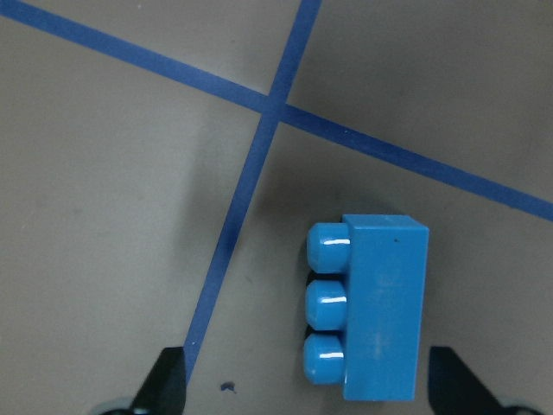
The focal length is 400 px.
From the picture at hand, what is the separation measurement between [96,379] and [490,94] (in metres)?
0.278

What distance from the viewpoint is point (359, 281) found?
0.201 metres

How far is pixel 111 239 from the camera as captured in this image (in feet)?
0.734

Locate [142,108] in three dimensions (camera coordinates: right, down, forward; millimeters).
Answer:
(-72, -53, 211)

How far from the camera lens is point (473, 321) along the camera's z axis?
240 mm

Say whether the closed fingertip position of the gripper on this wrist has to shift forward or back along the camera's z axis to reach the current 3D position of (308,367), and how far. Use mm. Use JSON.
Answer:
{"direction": "forward", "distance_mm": 58}

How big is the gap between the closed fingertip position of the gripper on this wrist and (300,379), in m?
0.096

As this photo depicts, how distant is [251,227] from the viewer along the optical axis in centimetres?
22.5

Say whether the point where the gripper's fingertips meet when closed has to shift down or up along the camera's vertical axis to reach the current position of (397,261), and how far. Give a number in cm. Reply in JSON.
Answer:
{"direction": "up", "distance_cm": 3.1}

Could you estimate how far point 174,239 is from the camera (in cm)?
22.5

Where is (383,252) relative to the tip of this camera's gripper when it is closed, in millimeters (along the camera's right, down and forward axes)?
(39, -36, 38)

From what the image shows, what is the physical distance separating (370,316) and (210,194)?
107mm

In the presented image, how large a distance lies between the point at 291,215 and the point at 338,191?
0.096 ft

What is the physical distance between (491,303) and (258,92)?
0.599ft

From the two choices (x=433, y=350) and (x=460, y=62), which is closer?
(x=433, y=350)

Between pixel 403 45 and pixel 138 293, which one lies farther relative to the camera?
pixel 138 293

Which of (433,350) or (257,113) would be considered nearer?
(433,350)

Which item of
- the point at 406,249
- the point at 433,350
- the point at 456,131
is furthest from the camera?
the point at 456,131

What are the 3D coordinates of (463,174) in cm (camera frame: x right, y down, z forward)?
(10.3, -1.9, 22.2)

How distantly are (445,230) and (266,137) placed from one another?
0.114 metres

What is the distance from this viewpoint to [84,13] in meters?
0.202

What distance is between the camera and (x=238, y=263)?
0.229 m

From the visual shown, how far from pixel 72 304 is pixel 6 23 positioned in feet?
0.501

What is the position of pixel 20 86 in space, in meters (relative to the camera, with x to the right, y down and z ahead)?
(-0.134, -0.064, 0.207)

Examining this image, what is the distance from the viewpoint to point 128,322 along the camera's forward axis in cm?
23.3

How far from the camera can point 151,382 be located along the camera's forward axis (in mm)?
120

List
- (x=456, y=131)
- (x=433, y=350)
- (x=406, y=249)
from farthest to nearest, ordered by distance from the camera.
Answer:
1. (x=456, y=131)
2. (x=406, y=249)
3. (x=433, y=350)
